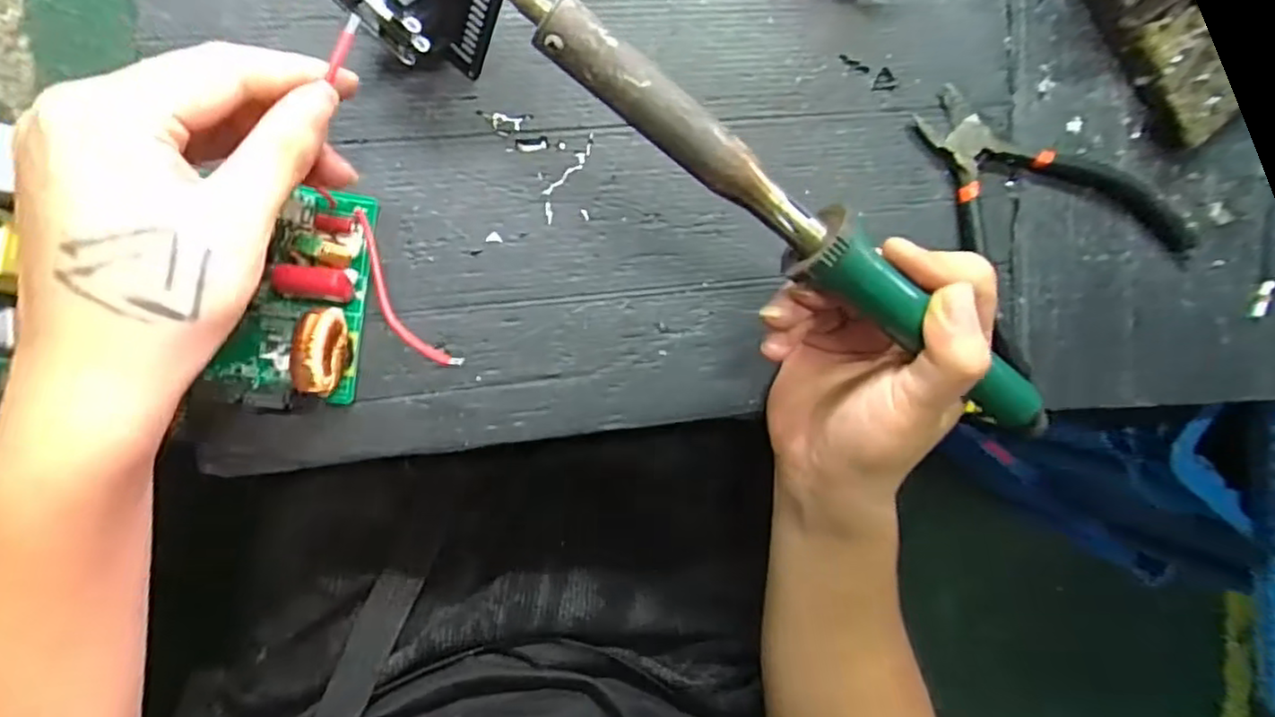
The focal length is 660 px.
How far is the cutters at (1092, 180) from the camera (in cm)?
34.9
